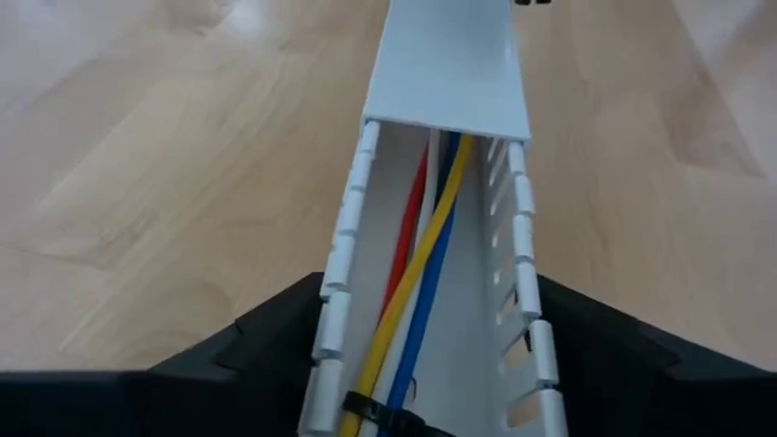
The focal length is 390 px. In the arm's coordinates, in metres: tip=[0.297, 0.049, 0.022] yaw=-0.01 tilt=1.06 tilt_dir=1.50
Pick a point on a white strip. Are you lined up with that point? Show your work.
White strip: at (381, 395)
Where the gripper would land if lowered vertically: (419, 313)
Error right in the image ≈ -0.012 m
Error up in the image ≈ -0.023 m
Image right, in the arm's axes = (cos(yaw), sin(yaw)) = (cos(-0.01), sin(-0.01)) = (1.000, -0.010)
Image up, in the arm's axes = (-sin(yaw), cos(yaw)) = (0.010, 1.000)
Move = error right × image right + error up × image up = -0.012 × (1.000, -0.010) + (-0.023) × (0.010, 1.000) = (-0.012, -0.023) m
Goal = tip + move = (0.297, 0.049) + (-0.012, -0.023) = (0.285, 0.026) m
Distance to move = √((-0.012)² + (-0.023)²) = 0.026 m
Lined up (within 0.02 m)? 0.026 ≥ 0.02, so no
